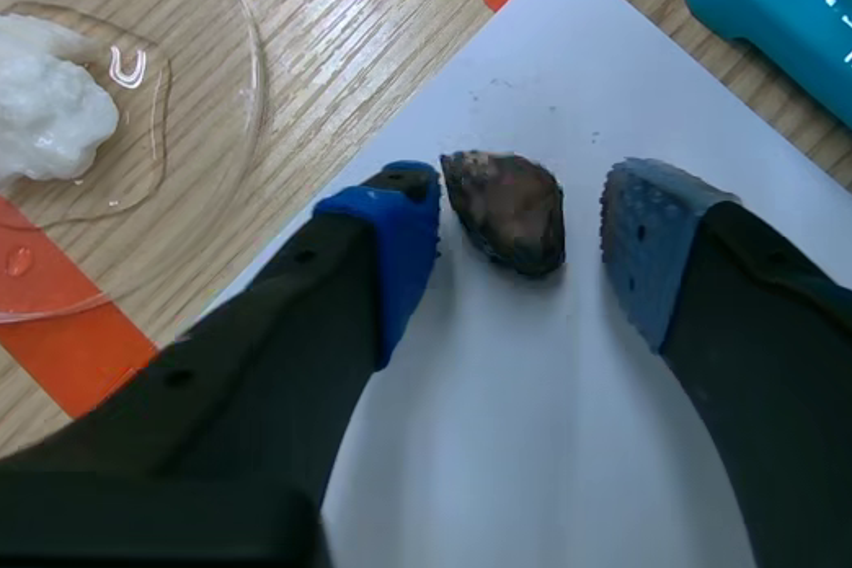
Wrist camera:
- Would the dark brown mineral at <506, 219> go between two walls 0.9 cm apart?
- No
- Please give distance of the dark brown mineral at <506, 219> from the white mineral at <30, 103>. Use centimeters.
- 8.9 cm
